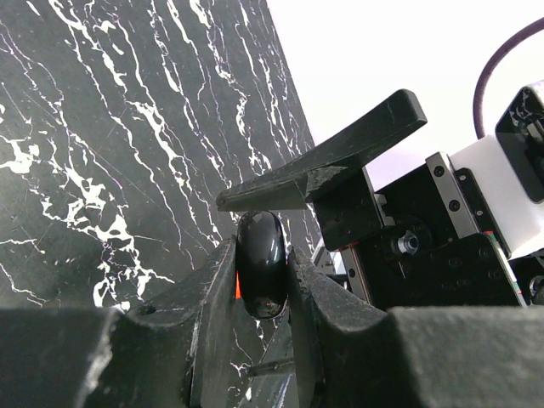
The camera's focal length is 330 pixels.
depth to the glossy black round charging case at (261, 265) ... 129 mm
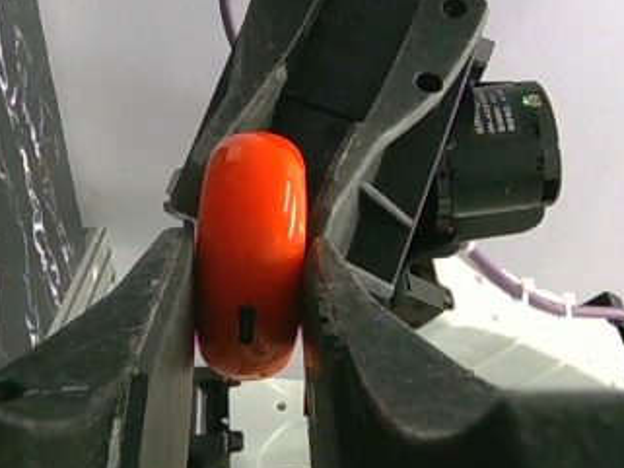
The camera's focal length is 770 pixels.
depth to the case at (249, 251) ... 134 mm
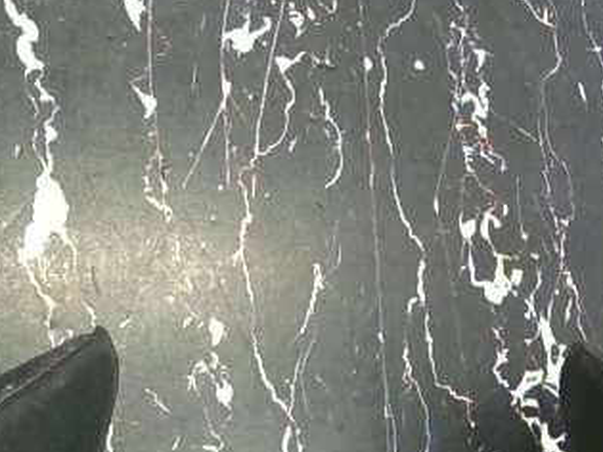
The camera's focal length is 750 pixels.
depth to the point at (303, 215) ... 288 mm
